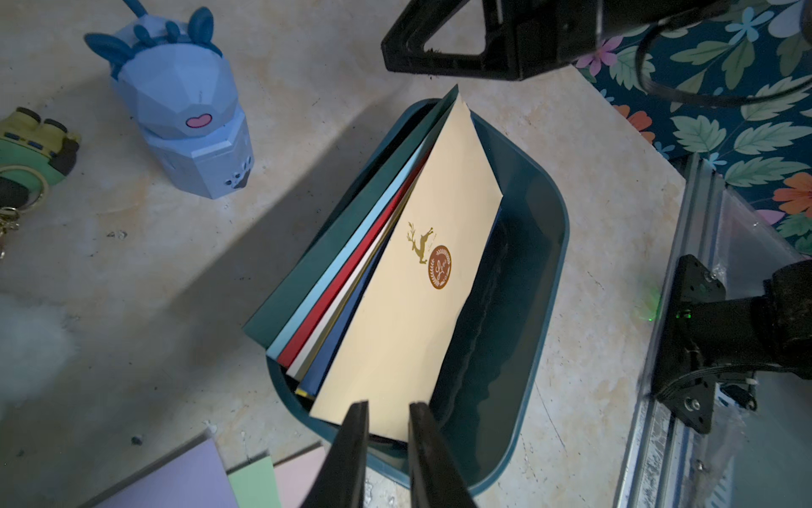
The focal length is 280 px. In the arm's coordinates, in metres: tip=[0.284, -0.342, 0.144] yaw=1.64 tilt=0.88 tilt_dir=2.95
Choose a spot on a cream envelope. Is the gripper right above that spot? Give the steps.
Cream envelope: at (409, 317)
Going straight down, the gripper lands at: (393, 415)
Offset right in the picture ≈ 0.031 m
Offset up in the picture ≈ 0.043 m
Picture right, in the arm's axes = (cos(yaw), sin(yaw)) = (cos(1.64), sin(1.64)) = (-0.069, 0.998)
Picture up, in the arm's axes = (-sin(yaw), cos(yaw)) = (-0.998, -0.069)
Move = offset right * picture right + offset up * picture up = 0.031 * (-0.069, 0.998) + 0.043 * (-0.998, -0.069) = (-0.045, 0.028) m
Goal = tip + move = (0.284, -0.342) + (-0.045, 0.028) = (0.239, -0.314) m
Length of the move = sqrt((-0.045)^2 + 0.028^2) = 0.053 m
Lined up (within 0.02 m)? 0.053 >= 0.02, so no
